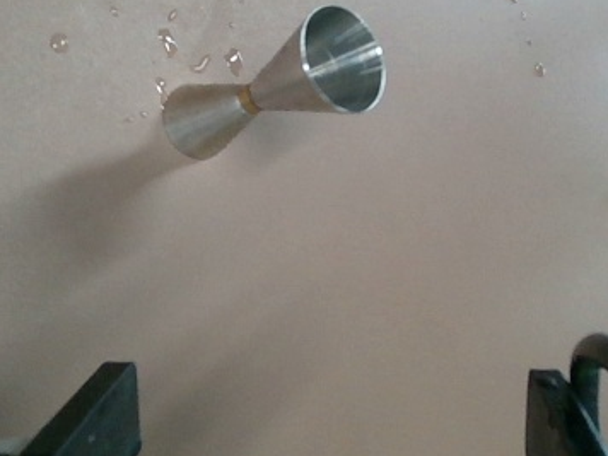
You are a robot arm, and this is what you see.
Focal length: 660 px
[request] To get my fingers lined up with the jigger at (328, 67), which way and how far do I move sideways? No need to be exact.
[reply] Something like 1 cm left.
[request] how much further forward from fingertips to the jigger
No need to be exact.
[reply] The jigger is 14 cm ahead.
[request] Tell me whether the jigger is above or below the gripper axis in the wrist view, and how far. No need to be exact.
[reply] Jog 9 cm up.
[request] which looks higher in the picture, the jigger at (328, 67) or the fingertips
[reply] In the picture, the jigger at (328, 67) appears higher than the fingertips.
